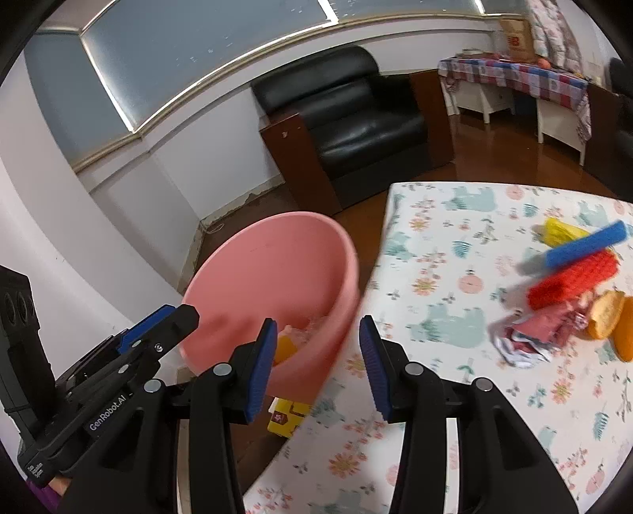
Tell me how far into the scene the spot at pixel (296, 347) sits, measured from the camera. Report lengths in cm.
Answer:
Around 38.0 centimetres.
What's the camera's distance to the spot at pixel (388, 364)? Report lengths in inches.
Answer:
I'd estimate 3.2 inches.
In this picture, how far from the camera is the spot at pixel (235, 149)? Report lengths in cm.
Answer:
It's 155.2 centimetres away.
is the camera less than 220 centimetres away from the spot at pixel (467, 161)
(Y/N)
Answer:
Y
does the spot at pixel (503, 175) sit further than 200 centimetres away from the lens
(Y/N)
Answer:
N
